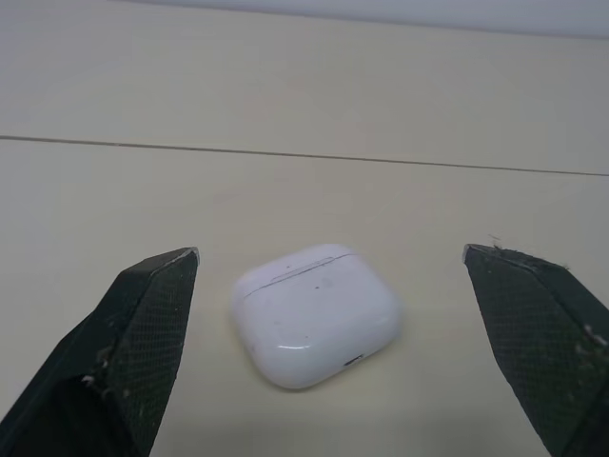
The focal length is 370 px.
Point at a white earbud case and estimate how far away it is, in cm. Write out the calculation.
Location: (316, 314)
Edge pixels: (244, 347), (379, 279)
Size in the image = sqrt((379 - 244)^2 + (347 - 279)^2) = 151 px
Physical size: about 5.8 cm
Depth = focal length * physical size / size in the image = 370 * 5.8 / 151 = 14.2 cm
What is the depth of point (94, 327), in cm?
6.2
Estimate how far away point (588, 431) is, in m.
0.060
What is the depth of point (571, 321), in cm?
6.3
